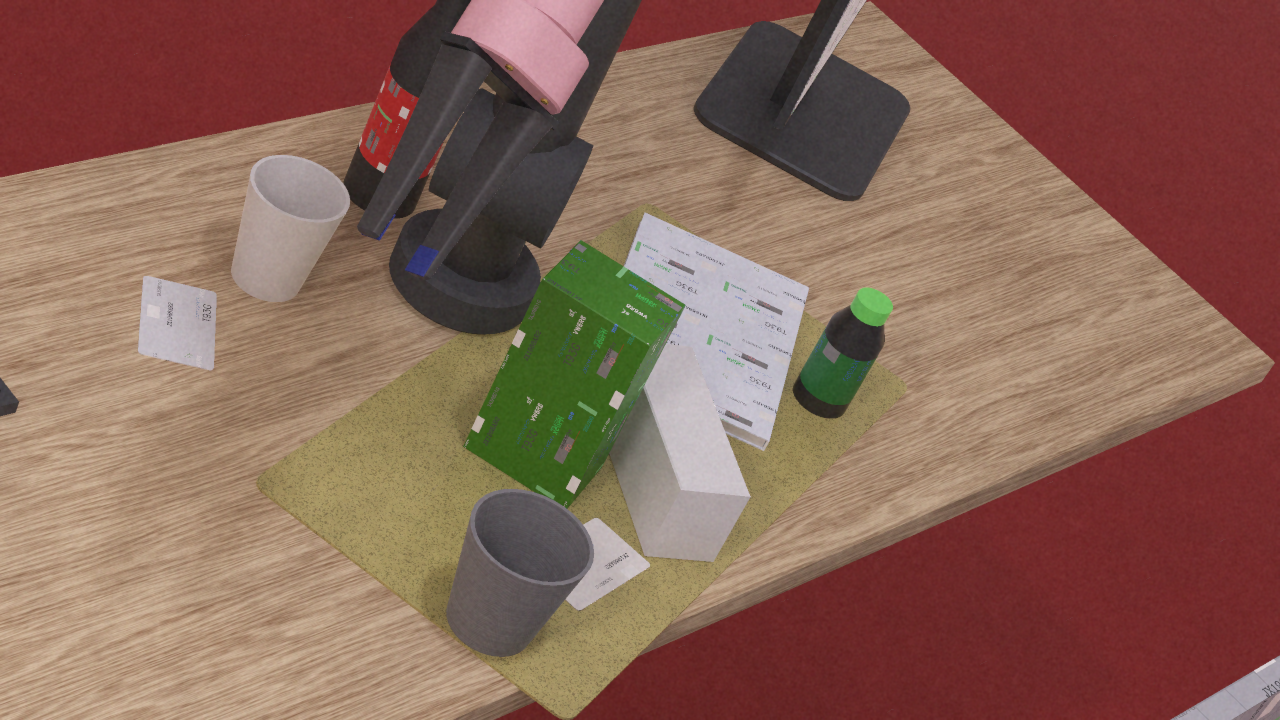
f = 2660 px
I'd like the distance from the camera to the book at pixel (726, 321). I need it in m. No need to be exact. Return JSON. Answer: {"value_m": 2.1}
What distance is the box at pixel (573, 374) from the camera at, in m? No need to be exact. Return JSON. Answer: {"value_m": 1.8}
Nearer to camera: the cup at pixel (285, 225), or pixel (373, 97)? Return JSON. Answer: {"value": "cup at pixel (285, 225)"}
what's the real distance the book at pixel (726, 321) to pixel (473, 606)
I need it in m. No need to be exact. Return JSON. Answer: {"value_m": 0.5}
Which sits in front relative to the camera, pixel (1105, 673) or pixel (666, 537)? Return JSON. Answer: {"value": "pixel (666, 537)"}
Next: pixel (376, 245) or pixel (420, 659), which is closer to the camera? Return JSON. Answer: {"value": "pixel (420, 659)"}
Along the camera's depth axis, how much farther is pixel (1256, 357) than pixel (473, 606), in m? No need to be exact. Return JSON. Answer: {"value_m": 0.7}
